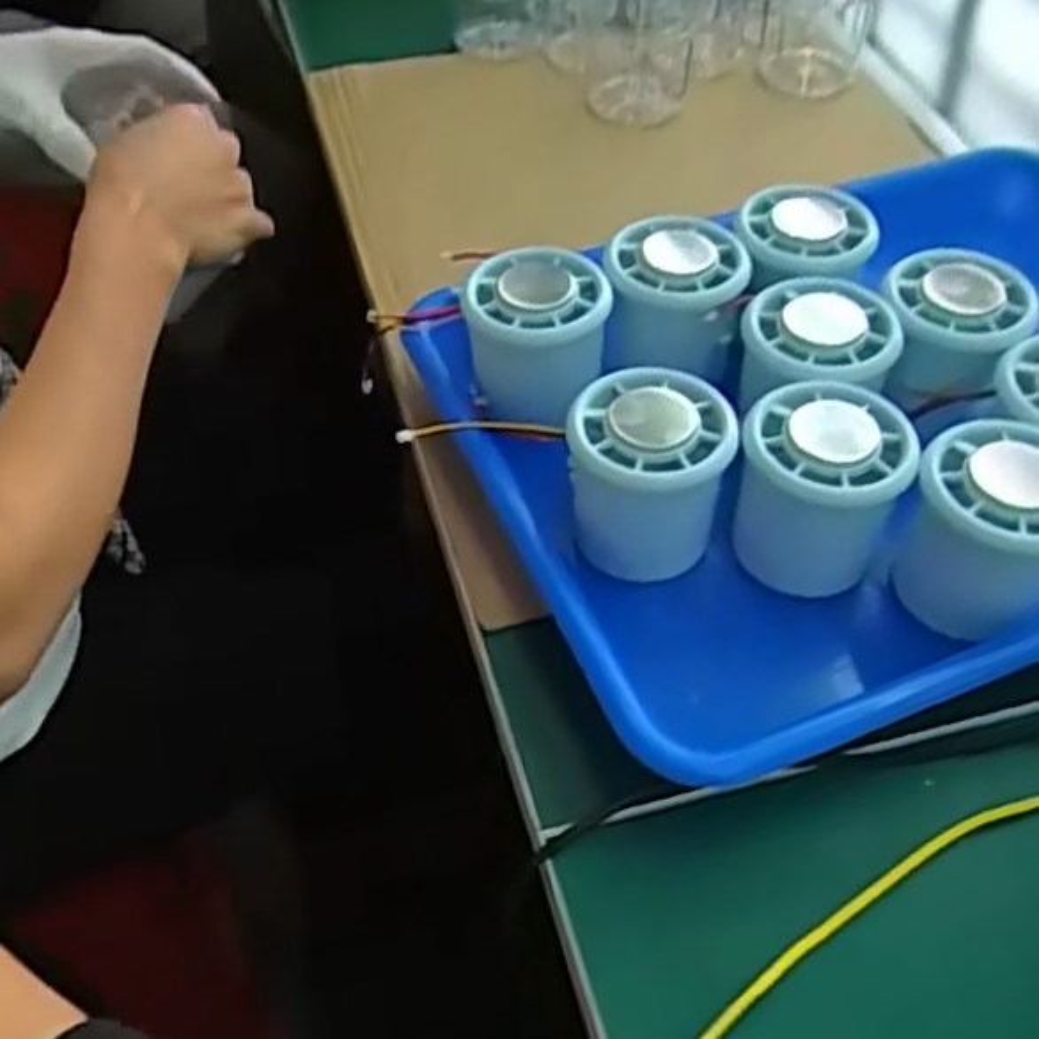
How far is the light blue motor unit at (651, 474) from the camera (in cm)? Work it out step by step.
Edges: (648, 367), (648, 583)
Actual size ≈ 7.7 cm
Size in the image = 583 - 367 = 216 px
Focal length ≈ 1110 px
Depth = focal length × actual size / size in the image = 1110 × 7.7 / 216 = 39.6 cm
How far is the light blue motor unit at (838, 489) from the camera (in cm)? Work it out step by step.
Edges: (825, 381), (825, 597)
Actual size ≈ 7.6 cm
Size in the image = 597 - 381 = 216 px
Depth = focal length × actual size / size in the image = 1110 × 7.6 / 216 = 39.1 cm
